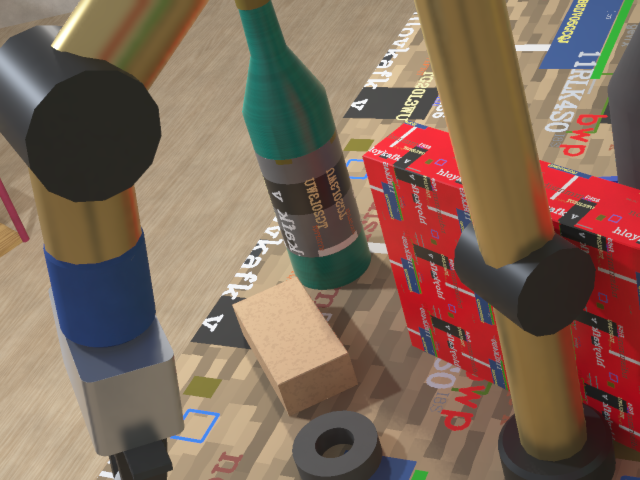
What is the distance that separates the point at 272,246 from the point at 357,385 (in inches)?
9.31

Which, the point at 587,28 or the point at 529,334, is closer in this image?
the point at 529,334

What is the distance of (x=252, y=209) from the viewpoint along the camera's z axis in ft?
7.889

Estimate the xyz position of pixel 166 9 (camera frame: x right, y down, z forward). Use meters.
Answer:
(-0.069, -0.103, 0.534)

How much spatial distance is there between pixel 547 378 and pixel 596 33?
27.06 inches

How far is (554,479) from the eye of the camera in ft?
2.759

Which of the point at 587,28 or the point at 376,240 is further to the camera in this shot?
the point at 587,28

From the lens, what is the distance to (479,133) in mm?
685

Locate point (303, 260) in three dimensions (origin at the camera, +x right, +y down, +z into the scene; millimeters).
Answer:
(-15, 19, 1112)

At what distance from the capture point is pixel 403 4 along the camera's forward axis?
9.735ft

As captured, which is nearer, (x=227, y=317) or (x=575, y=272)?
(x=575, y=272)

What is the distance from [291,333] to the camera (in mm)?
1029

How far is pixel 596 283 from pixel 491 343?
0.156 m

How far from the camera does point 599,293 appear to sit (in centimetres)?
80.8

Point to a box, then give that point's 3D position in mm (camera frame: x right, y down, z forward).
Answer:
[295, 345], at (-21, 90, 1015)

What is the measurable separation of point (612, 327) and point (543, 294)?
3.90 inches

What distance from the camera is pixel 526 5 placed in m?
1.477

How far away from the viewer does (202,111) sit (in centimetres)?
278.0
